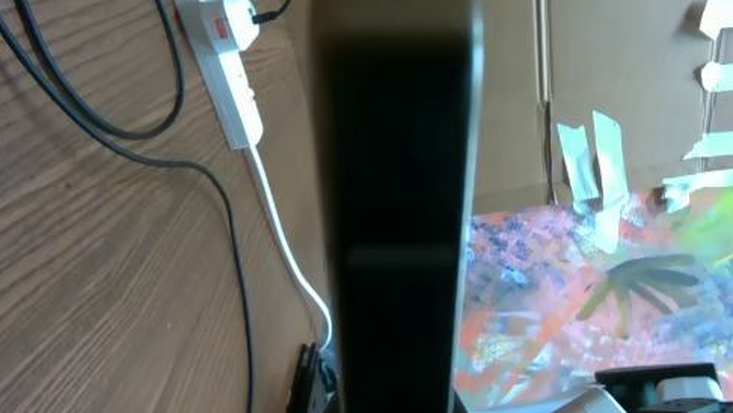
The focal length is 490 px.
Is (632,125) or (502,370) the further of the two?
(502,370)

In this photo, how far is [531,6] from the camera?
2.749 feet

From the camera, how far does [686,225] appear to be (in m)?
1.030

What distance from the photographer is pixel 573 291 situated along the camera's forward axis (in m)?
1.133

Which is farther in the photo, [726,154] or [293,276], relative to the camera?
[726,154]

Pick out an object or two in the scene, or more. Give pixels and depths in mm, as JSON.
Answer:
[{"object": "socket", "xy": [223, 27], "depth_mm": 466}, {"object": "phone", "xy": [395, 202], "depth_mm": 49}]

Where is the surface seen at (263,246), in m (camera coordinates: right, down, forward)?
(-0.121, 0.048, 0.589)

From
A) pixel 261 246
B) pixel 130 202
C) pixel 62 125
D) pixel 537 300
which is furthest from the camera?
pixel 537 300

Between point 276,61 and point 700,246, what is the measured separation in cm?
99.3

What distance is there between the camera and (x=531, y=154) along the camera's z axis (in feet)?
3.169

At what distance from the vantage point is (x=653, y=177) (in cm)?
97.2

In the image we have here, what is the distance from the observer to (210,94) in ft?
1.685

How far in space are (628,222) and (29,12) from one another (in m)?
1.075

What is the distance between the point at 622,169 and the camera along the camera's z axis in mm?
969

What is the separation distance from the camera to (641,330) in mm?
1178

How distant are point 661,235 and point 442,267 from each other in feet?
3.910

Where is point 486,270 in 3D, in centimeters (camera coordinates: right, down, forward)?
(27.7, 14.8, 110.9)

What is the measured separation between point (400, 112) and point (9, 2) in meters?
0.329
